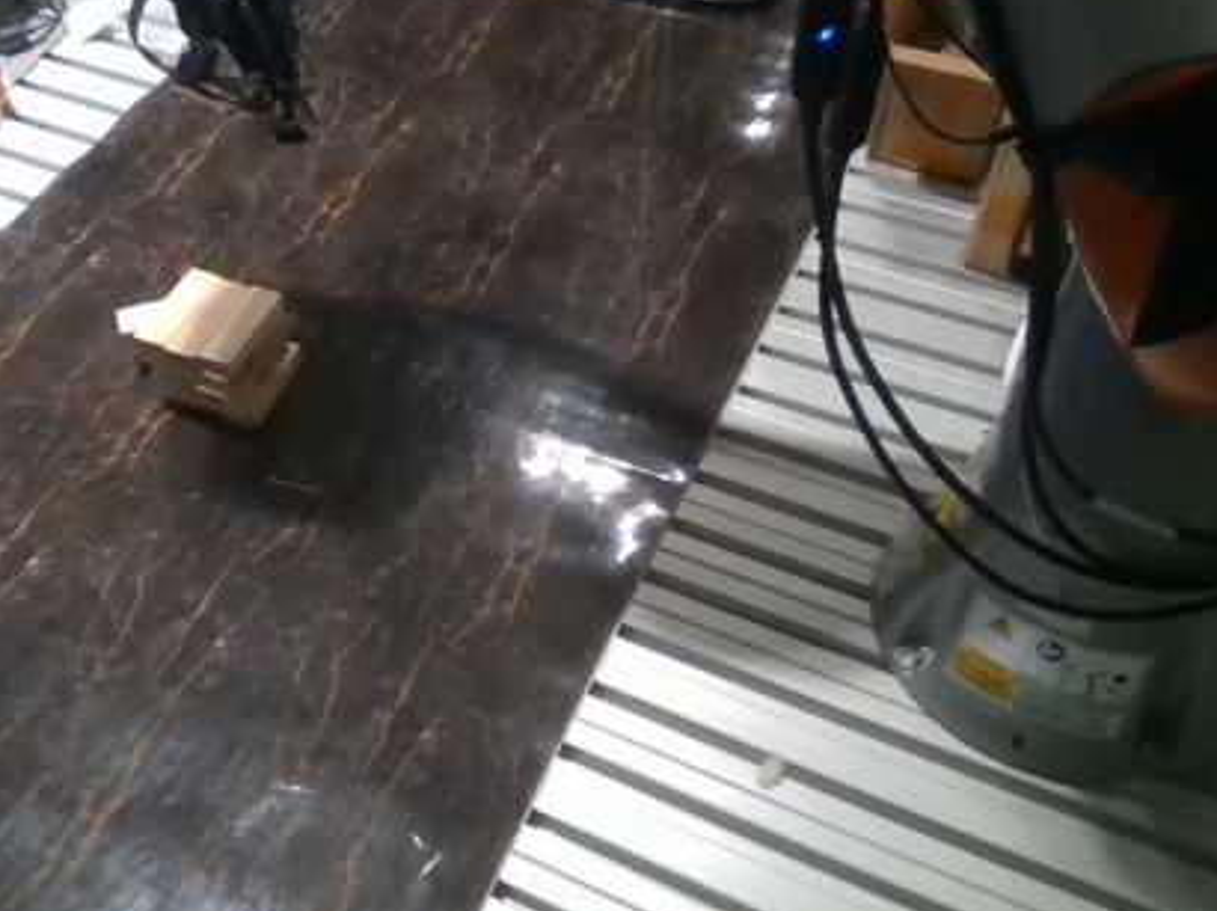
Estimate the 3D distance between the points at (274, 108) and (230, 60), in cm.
3.9
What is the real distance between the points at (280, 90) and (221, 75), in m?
0.061
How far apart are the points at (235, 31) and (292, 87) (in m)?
0.067
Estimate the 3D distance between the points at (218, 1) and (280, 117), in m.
0.086
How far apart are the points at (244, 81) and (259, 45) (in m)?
0.024
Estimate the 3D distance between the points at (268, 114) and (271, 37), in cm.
4.5
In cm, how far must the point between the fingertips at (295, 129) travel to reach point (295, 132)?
1.5
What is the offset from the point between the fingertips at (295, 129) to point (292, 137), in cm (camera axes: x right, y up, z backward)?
0.0, -0.8, 1.5
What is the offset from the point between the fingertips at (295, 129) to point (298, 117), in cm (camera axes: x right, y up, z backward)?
0.4, 0.3, 1.9
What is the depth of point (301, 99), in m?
0.830
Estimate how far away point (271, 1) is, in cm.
78.7
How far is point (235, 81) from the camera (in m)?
0.761
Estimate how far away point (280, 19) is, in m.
0.796
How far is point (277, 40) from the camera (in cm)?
80.1
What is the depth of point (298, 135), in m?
0.832
